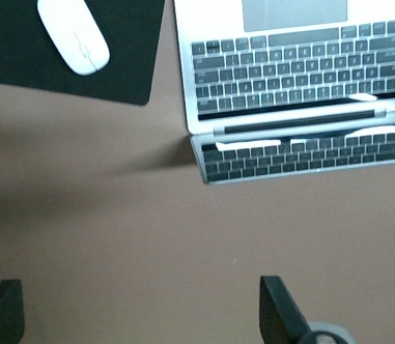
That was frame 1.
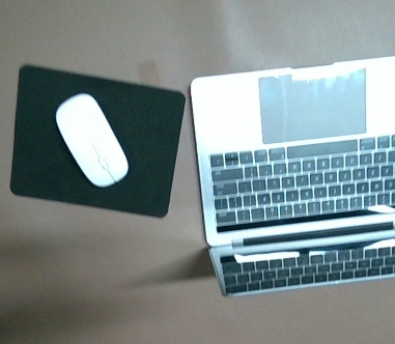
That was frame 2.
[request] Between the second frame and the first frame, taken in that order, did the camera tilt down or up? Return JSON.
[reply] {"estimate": "down"}
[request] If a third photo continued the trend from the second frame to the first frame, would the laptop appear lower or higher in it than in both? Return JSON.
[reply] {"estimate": "higher"}
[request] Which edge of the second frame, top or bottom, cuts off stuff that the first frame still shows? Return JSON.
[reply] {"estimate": "bottom"}
